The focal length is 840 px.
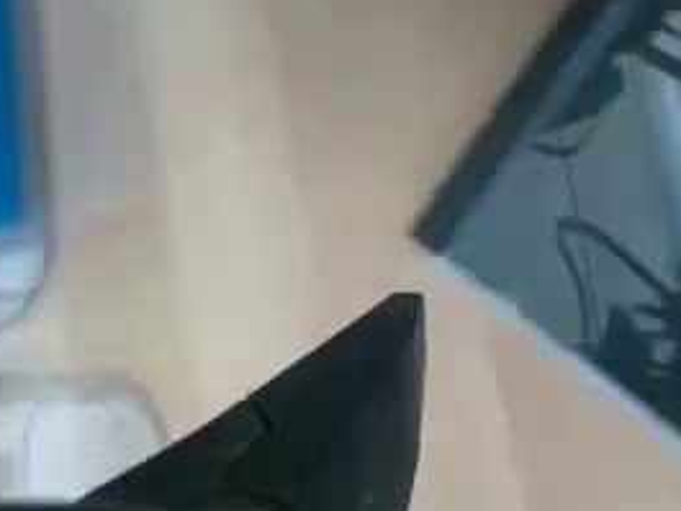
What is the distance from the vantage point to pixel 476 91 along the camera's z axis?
0.768 ft

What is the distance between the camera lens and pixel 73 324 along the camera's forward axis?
293mm

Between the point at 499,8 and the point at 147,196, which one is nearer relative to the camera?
the point at 499,8

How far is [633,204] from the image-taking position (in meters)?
0.214

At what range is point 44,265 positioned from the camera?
0.299 metres

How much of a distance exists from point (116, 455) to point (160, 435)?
0.017 meters

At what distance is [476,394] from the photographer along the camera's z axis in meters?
0.231

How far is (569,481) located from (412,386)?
14.3 cm

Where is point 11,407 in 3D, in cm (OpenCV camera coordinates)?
(-10.6, 4.9, 30.2)

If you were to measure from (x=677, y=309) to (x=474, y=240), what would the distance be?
0.059 meters

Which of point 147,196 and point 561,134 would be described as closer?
point 561,134

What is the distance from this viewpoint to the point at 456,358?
0.234 metres

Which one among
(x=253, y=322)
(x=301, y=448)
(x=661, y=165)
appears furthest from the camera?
(x=253, y=322)

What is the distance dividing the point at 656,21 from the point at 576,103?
3.1cm

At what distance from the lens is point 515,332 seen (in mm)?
227

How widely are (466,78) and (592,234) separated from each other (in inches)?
2.29

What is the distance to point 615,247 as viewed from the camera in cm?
21.5

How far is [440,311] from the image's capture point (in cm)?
23.7

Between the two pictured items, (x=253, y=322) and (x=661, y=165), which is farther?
(x=253, y=322)

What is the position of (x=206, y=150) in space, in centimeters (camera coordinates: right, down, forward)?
(-4.0, -3.4, 27.3)

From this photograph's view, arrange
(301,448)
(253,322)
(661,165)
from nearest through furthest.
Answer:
1. (301,448)
2. (661,165)
3. (253,322)

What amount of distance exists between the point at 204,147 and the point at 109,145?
3.6cm

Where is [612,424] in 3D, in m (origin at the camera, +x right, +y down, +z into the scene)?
(0.072, 0.045, 0.214)
